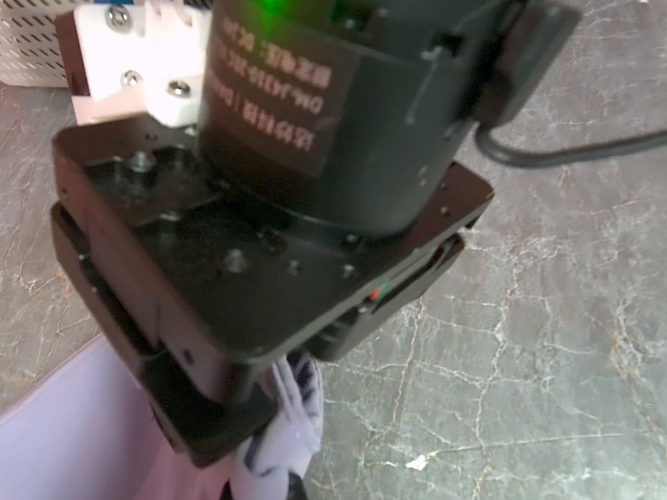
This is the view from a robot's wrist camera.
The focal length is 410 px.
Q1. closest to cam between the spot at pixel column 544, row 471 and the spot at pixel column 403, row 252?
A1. Looks like the spot at pixel column 403, row 252.

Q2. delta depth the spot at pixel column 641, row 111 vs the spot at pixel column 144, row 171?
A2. 14.3 centimeters, approximately.

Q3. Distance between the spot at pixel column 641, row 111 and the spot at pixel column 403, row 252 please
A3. Around 19.5 centimeters, point to point.

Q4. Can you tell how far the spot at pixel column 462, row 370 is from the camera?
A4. Maybe 17.9 centimeters.

